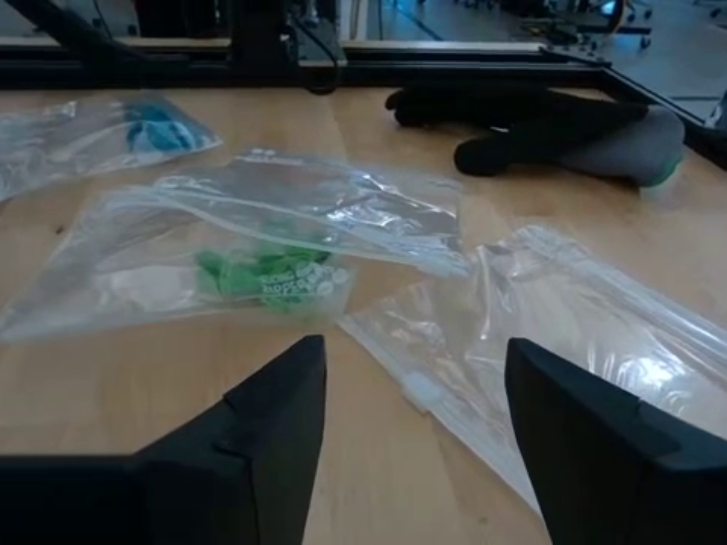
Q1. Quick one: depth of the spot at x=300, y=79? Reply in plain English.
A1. It's about 0.482 metres away.

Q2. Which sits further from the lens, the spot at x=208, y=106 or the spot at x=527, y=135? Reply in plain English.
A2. the spot at x=208, y=106

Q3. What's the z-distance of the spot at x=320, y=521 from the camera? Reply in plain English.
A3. It's 0.159 metres away.

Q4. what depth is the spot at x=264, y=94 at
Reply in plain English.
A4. 0.465 metres.

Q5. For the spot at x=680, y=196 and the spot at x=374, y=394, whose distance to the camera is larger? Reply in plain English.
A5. The spot at x=680, y=196 sits farther back.

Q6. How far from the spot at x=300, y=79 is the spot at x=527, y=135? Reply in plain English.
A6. Roughly 0.238 metres.

